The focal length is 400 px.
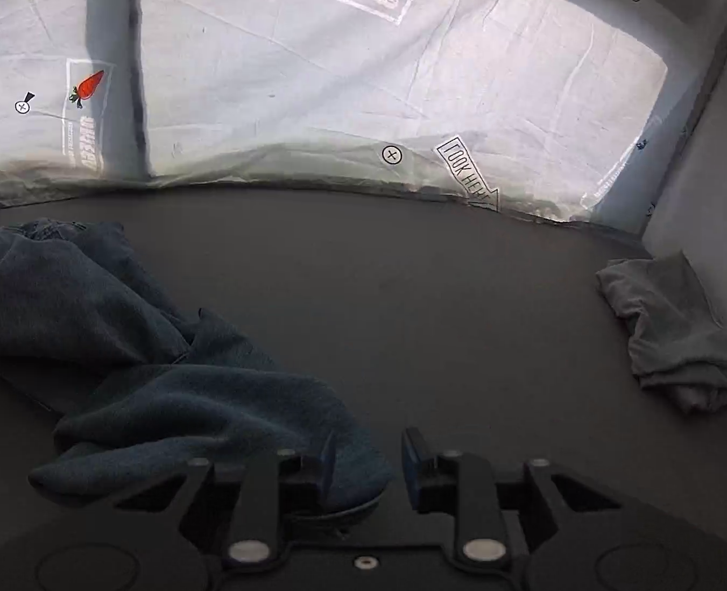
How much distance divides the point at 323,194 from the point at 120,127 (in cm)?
32.6

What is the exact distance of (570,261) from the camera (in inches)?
22.15

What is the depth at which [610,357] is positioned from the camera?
424mm

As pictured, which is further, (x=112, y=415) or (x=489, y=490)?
(x=112, y=415)

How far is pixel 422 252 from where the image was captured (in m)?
0.51

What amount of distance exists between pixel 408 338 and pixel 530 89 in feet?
1.31

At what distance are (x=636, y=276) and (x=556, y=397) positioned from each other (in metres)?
0.27

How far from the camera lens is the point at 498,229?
58.8 centimetres

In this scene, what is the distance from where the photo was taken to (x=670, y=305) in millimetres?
450

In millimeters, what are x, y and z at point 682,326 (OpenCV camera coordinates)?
(449, 32, 434)

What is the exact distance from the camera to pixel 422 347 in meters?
0.39

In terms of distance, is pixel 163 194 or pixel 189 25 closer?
pixel 189 25

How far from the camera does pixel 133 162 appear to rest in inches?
19.86

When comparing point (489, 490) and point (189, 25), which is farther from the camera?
point (189, 25)

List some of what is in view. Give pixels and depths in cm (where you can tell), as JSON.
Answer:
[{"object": "jeans", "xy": [147, 373]}, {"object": "bench", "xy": [416, 297], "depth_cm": 44.5}]

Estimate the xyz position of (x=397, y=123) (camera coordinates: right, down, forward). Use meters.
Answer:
(0.047, -0.242, 0.528)

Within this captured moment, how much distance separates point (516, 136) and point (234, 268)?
44.2 cm

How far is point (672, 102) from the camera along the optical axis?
0.46 m
